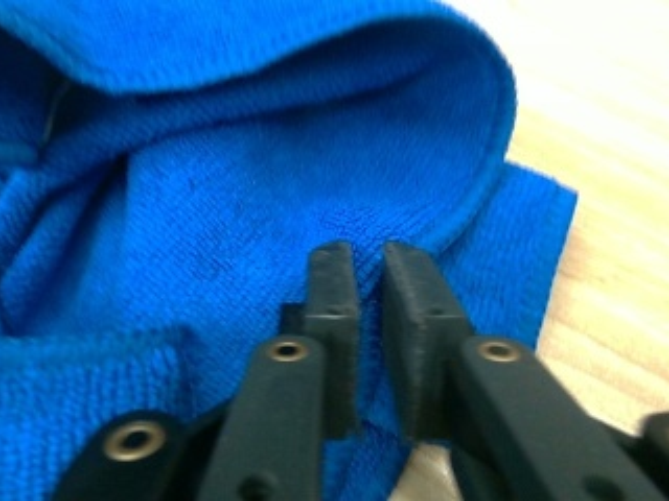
Q: 4.2 centimetres: is the surface at 189,32 farther than that from the camera? (yes/no)
A: Yes.
Q: Please tell me the depth of the surface at 540,149 as seen from the camera.
A: Around 14.4 centimetres.
Q: If I'm looking through this camera, how far away is the surface at 199,383?
A: Around 9.8 centimetres.
Q: Tell me by how much the surface at 667,140 is farther from the camera than the surface at 245,216.
A: Around 3.3 centimetres.
Q: Give me the range from the camera to the surface at 385,72.
A: Around 10.8 centimetres.
Q: distance camera the surface at 433,476
A: Around 8.9 centimetres.
